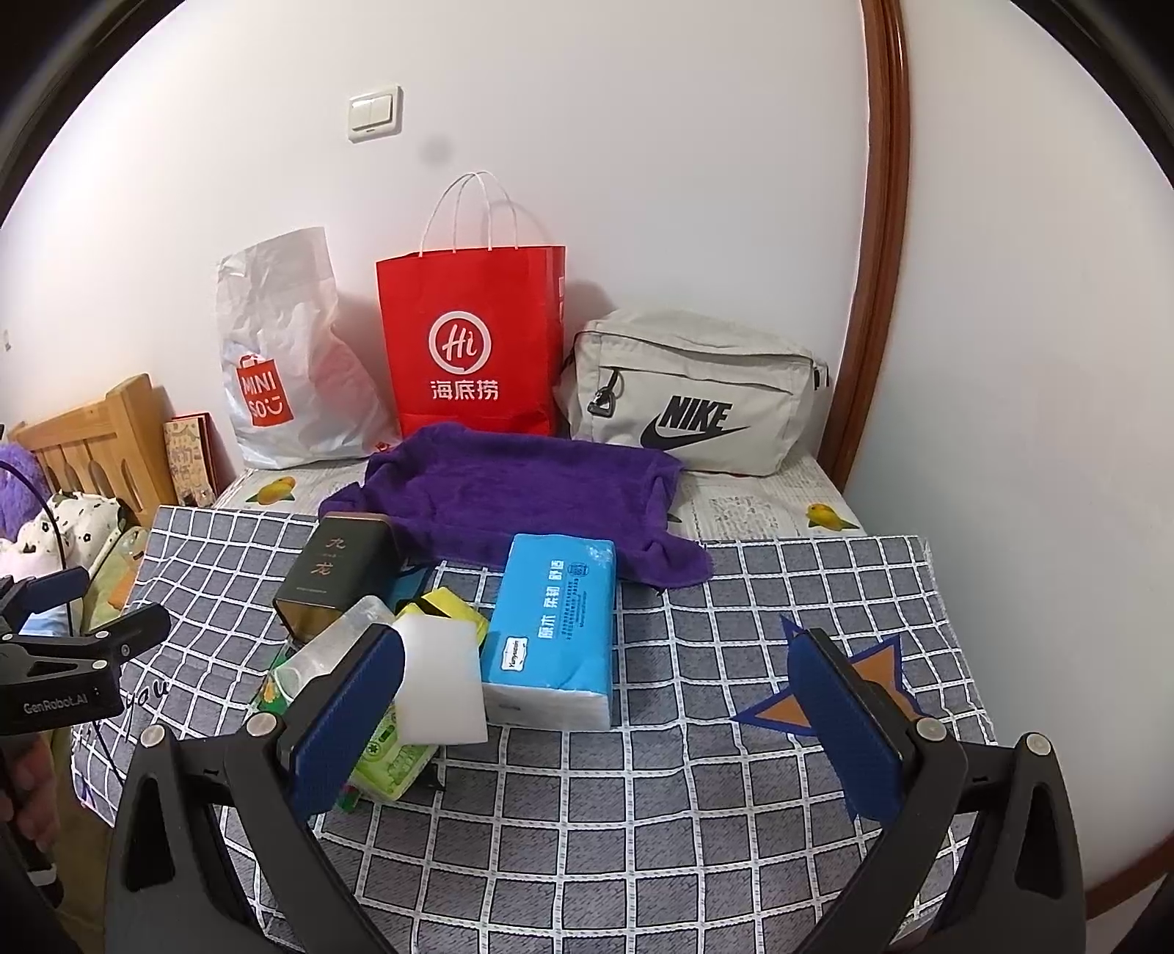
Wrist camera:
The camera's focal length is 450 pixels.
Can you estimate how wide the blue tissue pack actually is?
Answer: The span of the blue tissue pack from edge to edge is 87 mm.
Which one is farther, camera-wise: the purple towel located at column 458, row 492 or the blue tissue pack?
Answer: Of the purple towel located at column 458, row 492 and the blue tissue pack, the more distant from the viewpoint is the purple towel.
